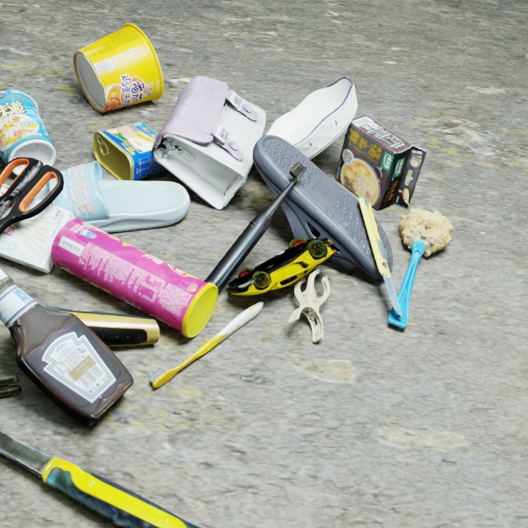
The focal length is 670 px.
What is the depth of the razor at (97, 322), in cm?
78.1
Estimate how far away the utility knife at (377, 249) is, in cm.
93.1
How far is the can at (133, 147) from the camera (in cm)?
105.9
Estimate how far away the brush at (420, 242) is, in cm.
97.0
